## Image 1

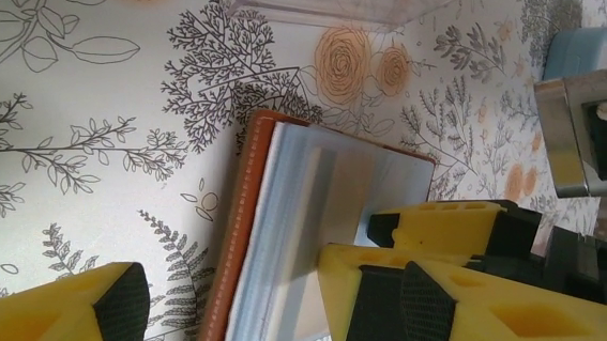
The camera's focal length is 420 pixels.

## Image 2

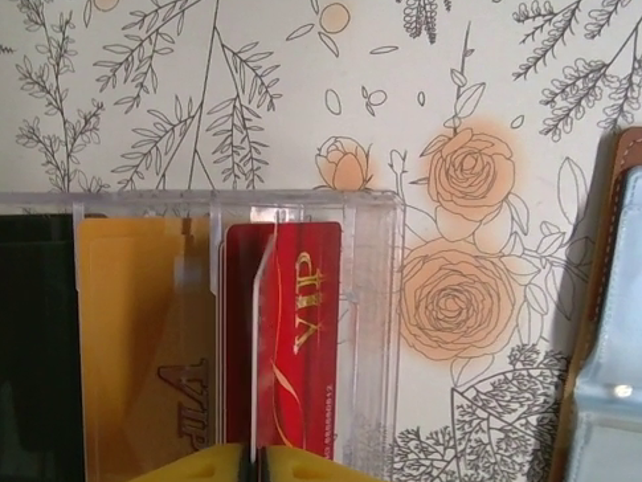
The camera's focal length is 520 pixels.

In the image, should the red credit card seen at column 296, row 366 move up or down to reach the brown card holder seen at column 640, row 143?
up
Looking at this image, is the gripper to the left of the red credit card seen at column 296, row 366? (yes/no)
yes
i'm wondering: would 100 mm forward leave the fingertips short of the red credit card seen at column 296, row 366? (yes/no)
no
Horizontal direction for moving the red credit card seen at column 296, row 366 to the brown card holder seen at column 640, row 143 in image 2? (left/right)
right
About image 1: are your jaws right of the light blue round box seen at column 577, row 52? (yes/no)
no
